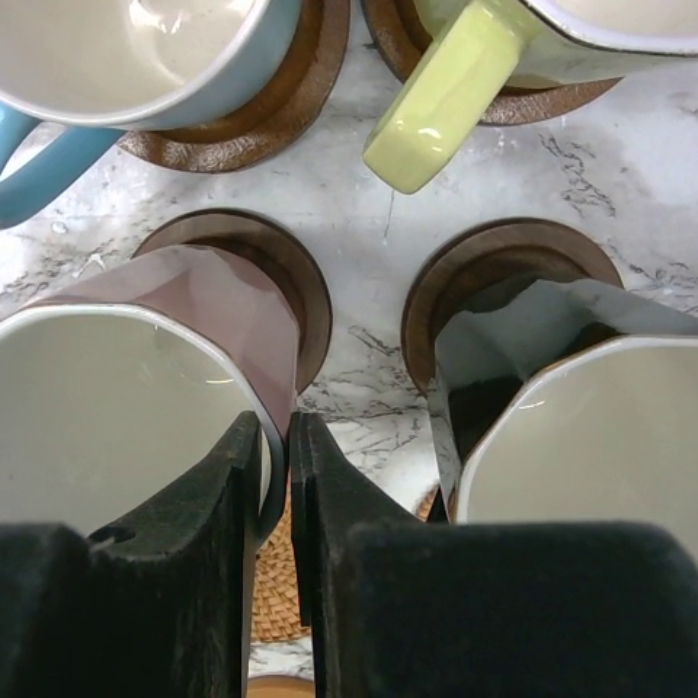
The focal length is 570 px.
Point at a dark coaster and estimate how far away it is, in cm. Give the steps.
Position in the image: (277, 117)
Edges: (170, 168), (348, 34)
Size in the image = sqrt((348 - 170)^2 + (168 - 34)^2) = 223 px
Real size ≈ 8.1 cm
Distance from the camera = focal length * real size / size in the image = 570 * 8.1 / 223 = 20.7 cm
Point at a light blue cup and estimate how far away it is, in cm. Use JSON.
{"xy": [105, 69], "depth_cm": 17.1}
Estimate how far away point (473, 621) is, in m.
0.031
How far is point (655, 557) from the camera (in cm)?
3.3
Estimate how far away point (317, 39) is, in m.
0.201
